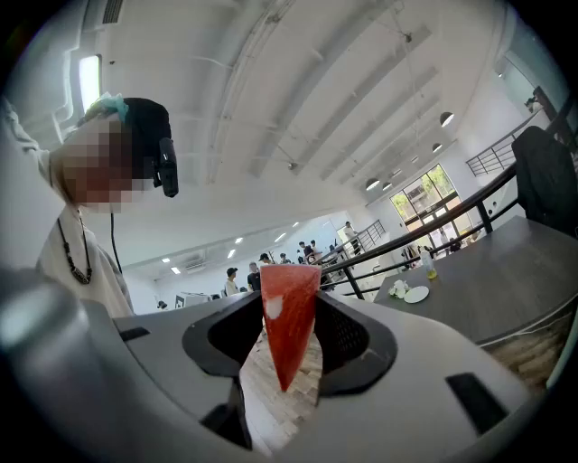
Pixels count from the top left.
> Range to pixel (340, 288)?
about 3.37 m
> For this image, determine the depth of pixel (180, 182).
about 2.16 m
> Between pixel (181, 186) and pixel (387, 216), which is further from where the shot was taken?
pixel (387, 216)
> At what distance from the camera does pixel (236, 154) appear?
about 2.49 m
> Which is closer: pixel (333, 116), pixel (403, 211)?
pixel (333, 116)
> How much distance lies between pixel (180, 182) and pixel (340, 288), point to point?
about 4.47 m
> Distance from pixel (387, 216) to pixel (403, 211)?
about 0.89 m
